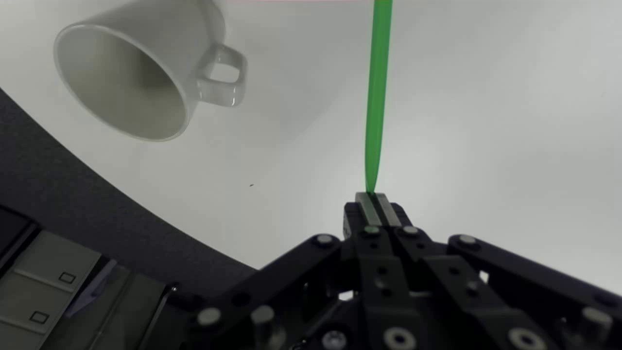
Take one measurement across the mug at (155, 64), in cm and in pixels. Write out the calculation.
Physical size ≈ 12.4 cm
Endpoints: (81, 102), (225, 29)
Size in the image = √((225 − 81)² + (102 − 29)²) = 161 px
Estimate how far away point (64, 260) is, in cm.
259.7
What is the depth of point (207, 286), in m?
2.947
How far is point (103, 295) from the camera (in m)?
2.731
